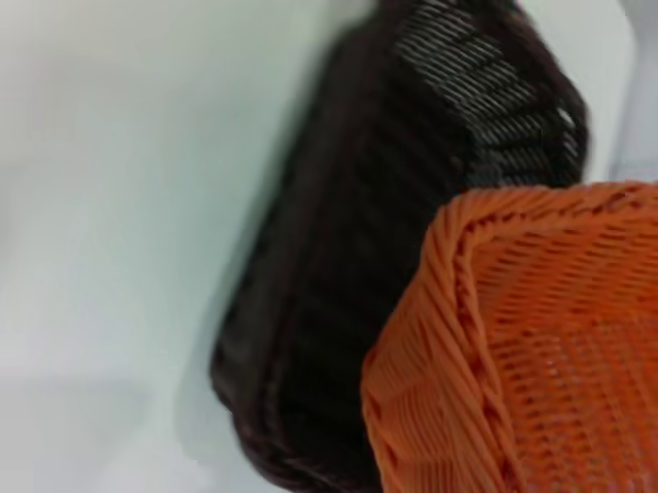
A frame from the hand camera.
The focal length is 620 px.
Does point (368, 80) lie beyond 80 cm of the camera?
Answer: Nope.
How much distance lies between point (202, 28) and point (141, 212), point to point?
Answer: About 10.7 cm.
Is it more than 50 cm from the camera to point (76, 447)?
Answer: Nope.
Find the real distance, not the image one, between point (158, 261) and point (368, 80).
Answer: About 14.2 cm.
How far off is point (192, 116) from whoever took this picture?
Answer: About 33.4 cm.
How far away from the viewer does point (151, 259) sit?
Answer: About 32.0 cm.
Judging from the image, how far is point (76, 447) from point (192, 116)?
Answer: About 17.5 cm.
How much distance separates the camera from point (202, 28)?
Answer: About 33.9 cm.
